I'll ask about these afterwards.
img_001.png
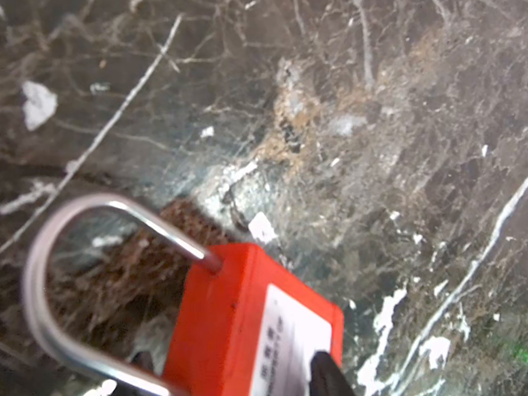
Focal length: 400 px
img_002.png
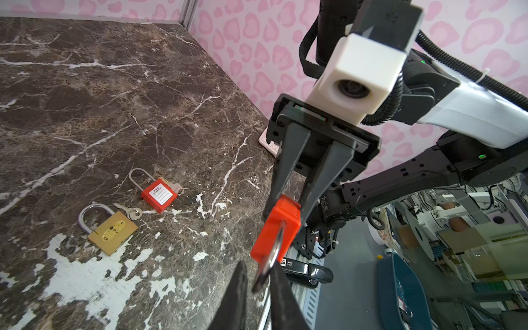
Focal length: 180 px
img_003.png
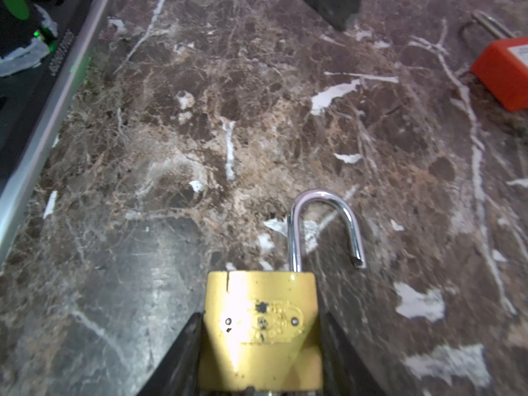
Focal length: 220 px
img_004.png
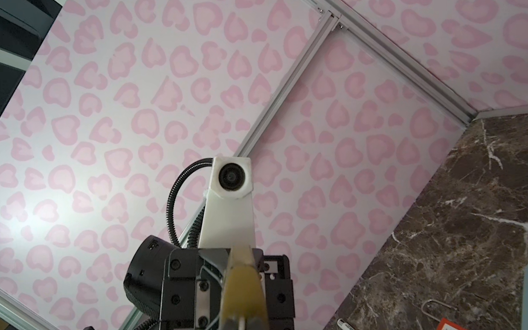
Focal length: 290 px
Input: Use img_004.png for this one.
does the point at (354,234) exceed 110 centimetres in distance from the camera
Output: No
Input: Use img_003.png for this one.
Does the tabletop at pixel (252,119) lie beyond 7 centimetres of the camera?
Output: Yes
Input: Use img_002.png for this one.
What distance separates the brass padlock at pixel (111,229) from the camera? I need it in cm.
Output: 26.9
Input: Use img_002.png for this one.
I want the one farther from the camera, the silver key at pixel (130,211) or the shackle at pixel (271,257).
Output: silver key
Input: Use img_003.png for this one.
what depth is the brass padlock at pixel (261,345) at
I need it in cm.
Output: 8.1
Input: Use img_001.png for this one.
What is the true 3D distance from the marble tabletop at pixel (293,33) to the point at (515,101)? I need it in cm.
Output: 13.8
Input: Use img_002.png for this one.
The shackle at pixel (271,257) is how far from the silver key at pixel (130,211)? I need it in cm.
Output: 30.5
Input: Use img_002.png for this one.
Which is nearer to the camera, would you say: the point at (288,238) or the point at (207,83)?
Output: point at (288,238)
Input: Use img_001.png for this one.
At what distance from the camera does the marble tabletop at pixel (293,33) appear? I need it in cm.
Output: 10.8
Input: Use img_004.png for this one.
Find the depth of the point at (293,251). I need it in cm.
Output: 74.9
